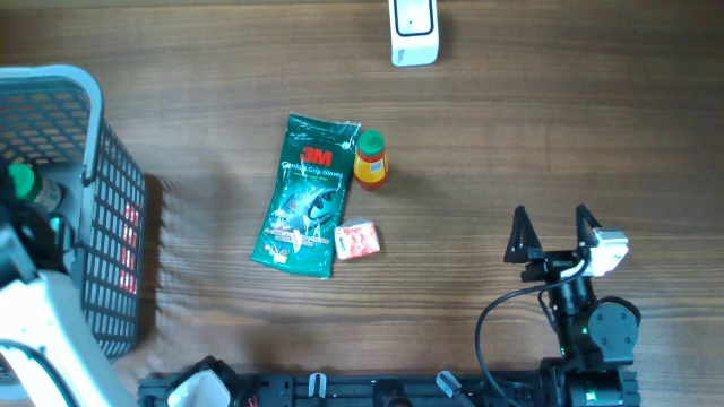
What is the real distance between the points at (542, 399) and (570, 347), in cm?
10.6
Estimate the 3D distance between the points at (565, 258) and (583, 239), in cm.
9.4
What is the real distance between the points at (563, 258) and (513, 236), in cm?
7.6
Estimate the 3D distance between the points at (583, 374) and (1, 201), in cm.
65.6
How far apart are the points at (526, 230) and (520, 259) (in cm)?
4.1
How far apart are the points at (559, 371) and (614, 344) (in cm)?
9.3
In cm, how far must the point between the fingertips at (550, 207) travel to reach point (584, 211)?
4.9
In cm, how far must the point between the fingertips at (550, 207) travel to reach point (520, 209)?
5.3
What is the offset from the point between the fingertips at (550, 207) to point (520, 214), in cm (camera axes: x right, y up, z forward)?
-4.9, -0.9, -2.4
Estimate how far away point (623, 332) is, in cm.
58.2
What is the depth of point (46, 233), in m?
0.443
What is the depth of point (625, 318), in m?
0.587
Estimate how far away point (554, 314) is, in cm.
68.2
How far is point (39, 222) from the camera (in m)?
0.442
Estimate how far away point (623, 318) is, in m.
0.587
